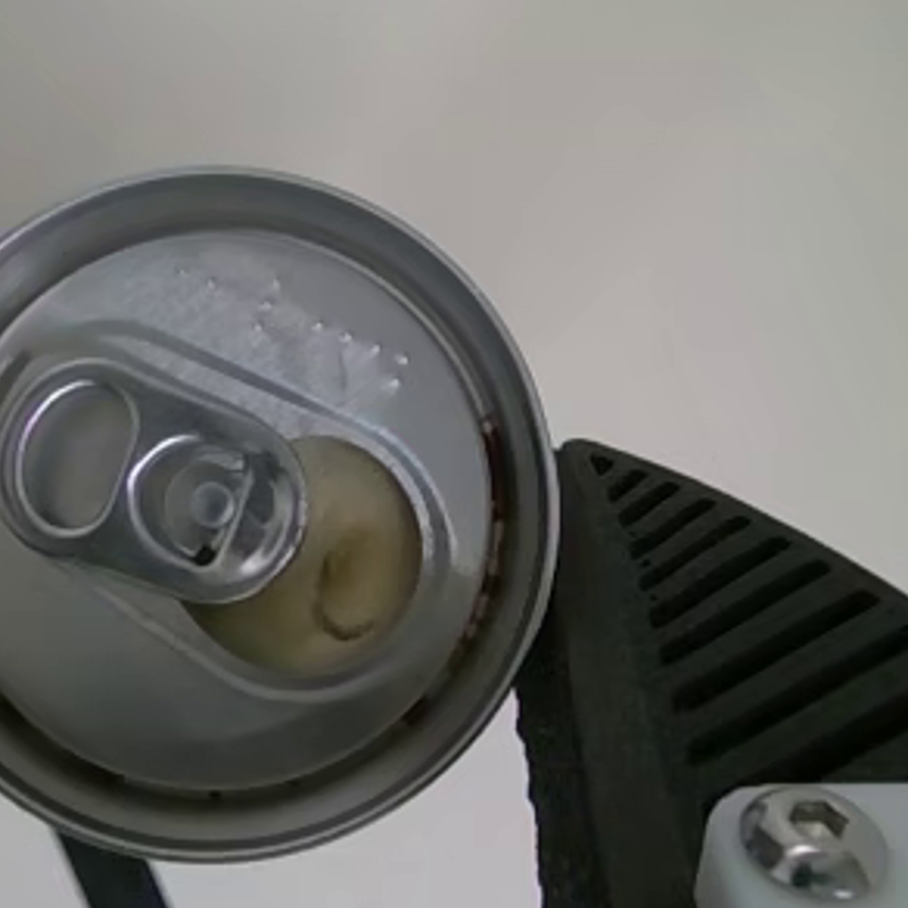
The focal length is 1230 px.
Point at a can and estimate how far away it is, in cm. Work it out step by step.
Pixel: (209, 387)
Endpoints: (209, 172), (209, 859)
Span in pixels = 859 - 172 = 687 px
True span ≈ 5.4 cm
Depth = focal length × true span / span in pixels = 1230 × 5.4 / 687 = 9.7 cm
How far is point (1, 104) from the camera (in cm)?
32.0
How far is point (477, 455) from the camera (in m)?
0.100
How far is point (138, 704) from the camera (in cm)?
9.6
